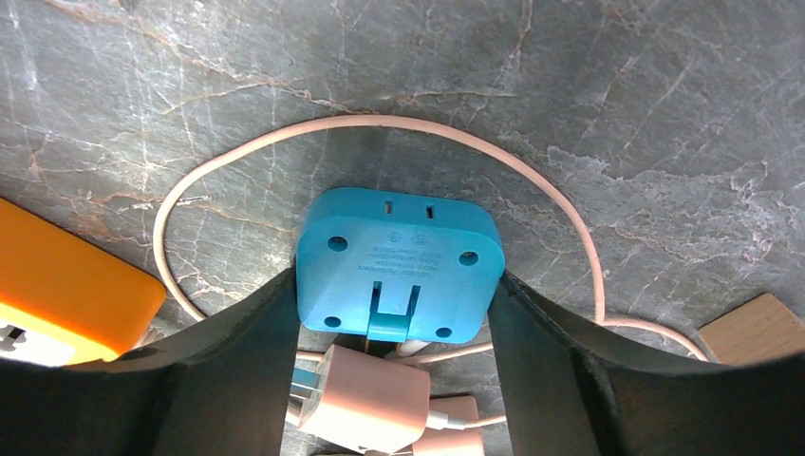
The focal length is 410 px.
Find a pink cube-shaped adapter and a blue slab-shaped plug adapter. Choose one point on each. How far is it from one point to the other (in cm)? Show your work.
Pink cube-shaped adapter: at (365, 410), depth ≈ 15.0 cm
Blue slab-shaped plug adapter: at (401, 260), depth ≈ 12.7 cm
Difference across the image ≈ 5.8 cm
Depth difference = 15.0 - 12.7 = 2.3 cm
Straight-line distance = √(difference across the image² + depth difference²) = √(5.8² + 2.3²) = 6.2 cm
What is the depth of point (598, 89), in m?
0.110
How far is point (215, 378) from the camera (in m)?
0.077
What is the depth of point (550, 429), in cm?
8.9
